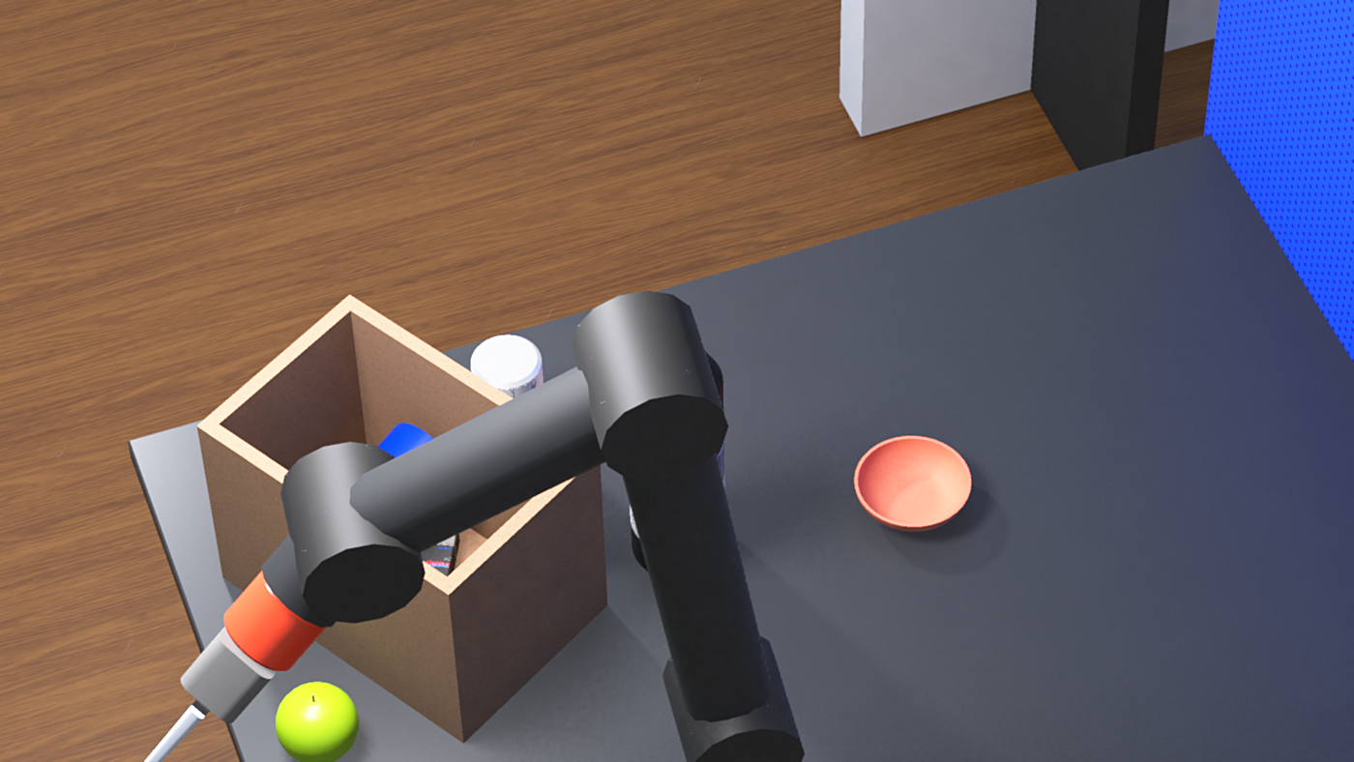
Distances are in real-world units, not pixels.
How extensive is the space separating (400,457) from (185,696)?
1717 millimetres

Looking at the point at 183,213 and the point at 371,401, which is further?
the point at 183,213

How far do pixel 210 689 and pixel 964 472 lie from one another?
0.862 meters

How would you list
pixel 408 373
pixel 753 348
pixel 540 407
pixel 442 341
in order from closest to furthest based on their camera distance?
1. pixel 540 407
2. pixel 408 373
3. pixel 753 348
4. pixel 442 341

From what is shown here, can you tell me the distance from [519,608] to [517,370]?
10.65 inches

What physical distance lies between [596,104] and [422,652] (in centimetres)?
198.9

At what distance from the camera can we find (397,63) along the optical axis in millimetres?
5499

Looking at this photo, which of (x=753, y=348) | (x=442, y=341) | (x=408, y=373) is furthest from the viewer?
(x=442, y=341)

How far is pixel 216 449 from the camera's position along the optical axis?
3576 mm

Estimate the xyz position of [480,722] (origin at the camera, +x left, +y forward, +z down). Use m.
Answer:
(0.177, 3.619, 0.308)

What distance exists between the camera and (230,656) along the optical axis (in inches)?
126.29

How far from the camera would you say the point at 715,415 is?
3.024 meters

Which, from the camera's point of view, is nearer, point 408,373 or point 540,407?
point 540,407

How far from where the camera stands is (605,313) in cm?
305.6

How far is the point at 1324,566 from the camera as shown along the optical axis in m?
3.725

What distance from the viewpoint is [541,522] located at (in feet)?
11.541

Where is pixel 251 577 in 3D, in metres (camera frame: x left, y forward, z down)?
(0.391, 3.697, 0.181)

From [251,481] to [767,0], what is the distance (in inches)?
84.64

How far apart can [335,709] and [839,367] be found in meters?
0.643

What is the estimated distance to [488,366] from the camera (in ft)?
12.272

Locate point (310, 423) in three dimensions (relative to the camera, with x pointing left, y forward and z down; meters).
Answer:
(0.337, 3.702, 0.039)

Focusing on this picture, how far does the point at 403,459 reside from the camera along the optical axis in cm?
315.6

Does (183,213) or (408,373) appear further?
(183,213)
